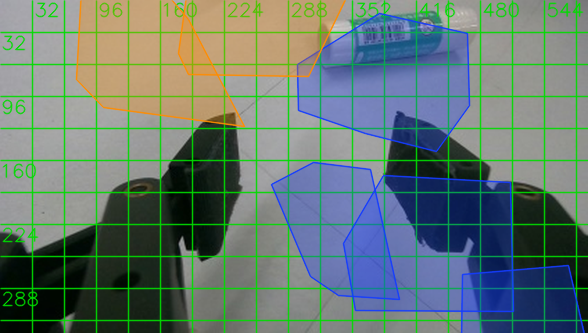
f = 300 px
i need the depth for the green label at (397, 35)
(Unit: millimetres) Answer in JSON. {"value_mm": 171}
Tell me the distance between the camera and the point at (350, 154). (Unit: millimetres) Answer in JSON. {"value_mm": 157}
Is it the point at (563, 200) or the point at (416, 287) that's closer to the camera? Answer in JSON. {"value": "point at (416, 287)"}
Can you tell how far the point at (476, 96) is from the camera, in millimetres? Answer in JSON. {"value_mm": 185}
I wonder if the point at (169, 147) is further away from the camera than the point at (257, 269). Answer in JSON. {"value": true}
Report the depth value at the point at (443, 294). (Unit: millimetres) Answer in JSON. {"value_mm": 129}
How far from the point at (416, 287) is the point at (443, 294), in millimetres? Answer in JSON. {"value_mm": 12}
